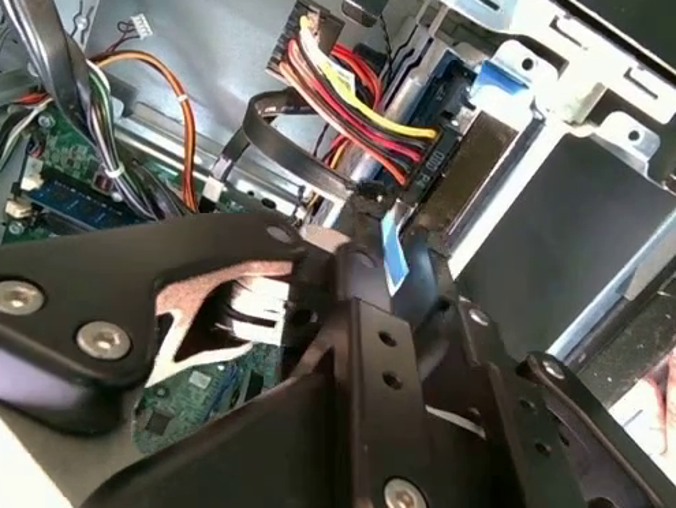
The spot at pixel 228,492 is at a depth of 0.061 metres.
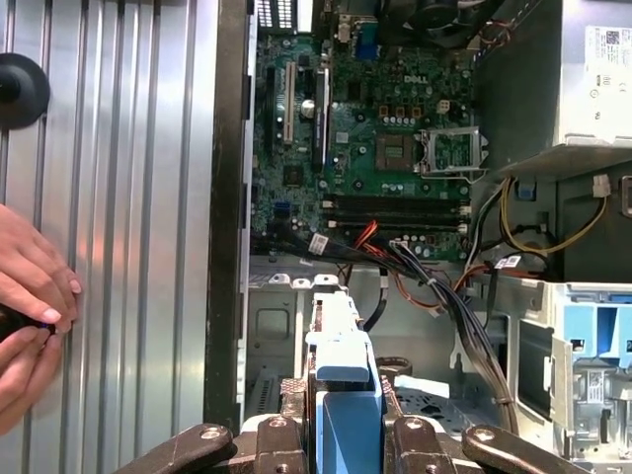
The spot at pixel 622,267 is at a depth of 0.351 metres.
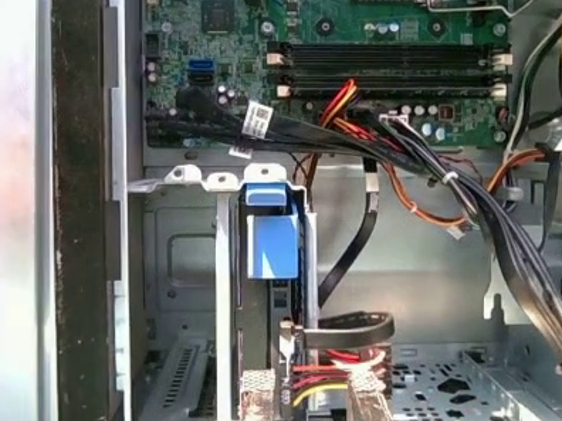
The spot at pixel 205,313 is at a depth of 0.395 metres.
